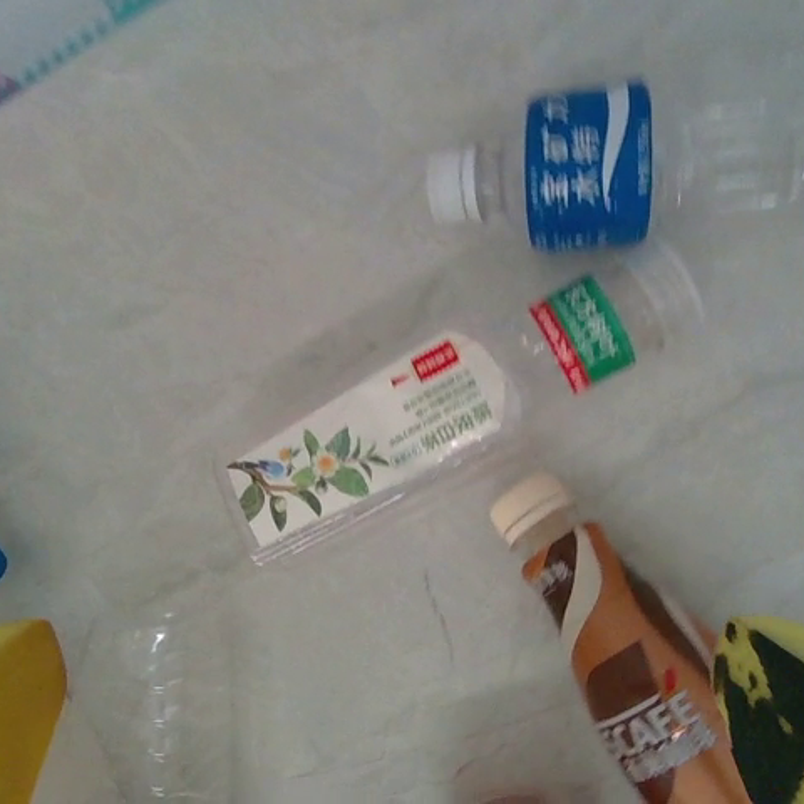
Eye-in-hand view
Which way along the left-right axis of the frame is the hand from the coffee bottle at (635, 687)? Left
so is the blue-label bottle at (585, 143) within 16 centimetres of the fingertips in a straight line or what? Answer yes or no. No
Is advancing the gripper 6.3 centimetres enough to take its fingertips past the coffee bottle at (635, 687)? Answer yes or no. No
